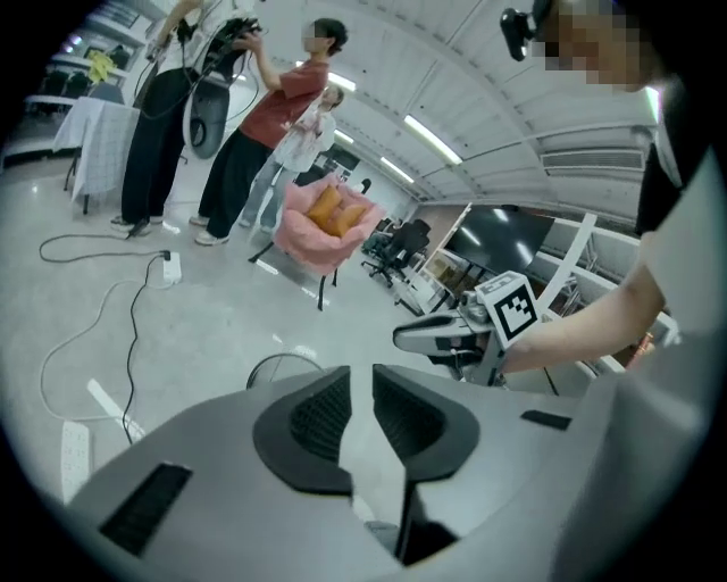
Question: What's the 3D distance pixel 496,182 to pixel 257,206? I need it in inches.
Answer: 167 inches.

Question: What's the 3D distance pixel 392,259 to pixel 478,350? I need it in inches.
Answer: 99 inches.

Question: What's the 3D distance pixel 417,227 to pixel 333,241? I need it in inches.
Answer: 71 inches.

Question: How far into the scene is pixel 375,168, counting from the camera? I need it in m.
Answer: 5.20 metres.

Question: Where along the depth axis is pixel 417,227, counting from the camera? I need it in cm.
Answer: 241 centimetres.

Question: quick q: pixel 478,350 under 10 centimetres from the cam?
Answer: No.

